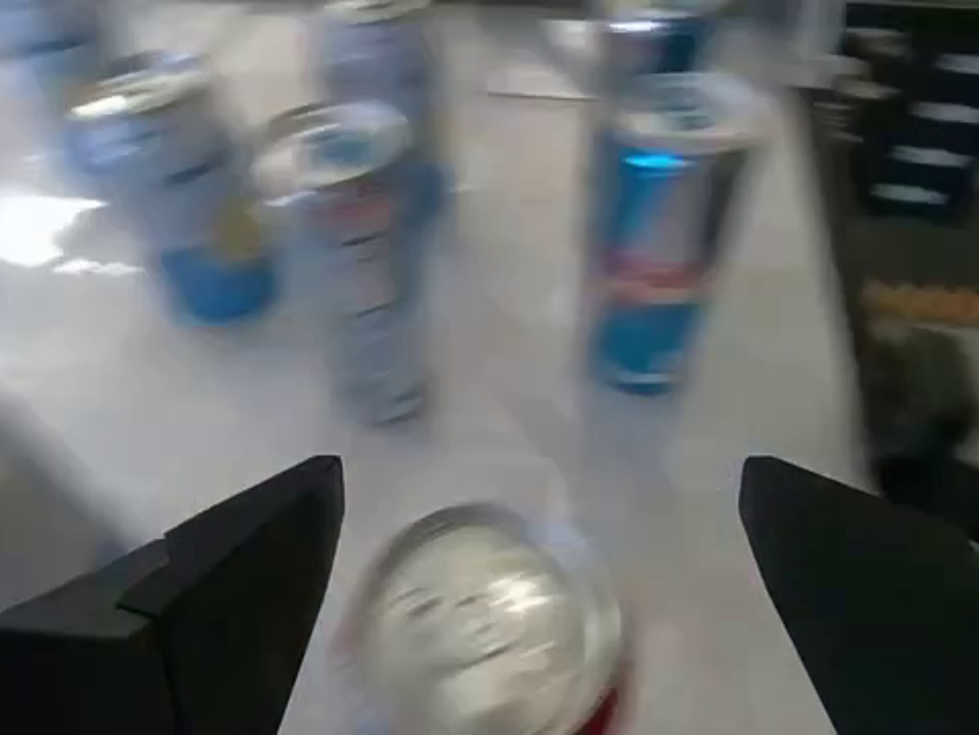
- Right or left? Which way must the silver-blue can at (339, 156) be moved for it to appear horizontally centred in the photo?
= right
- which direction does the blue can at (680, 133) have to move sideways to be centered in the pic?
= left
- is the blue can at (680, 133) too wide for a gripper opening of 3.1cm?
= yes
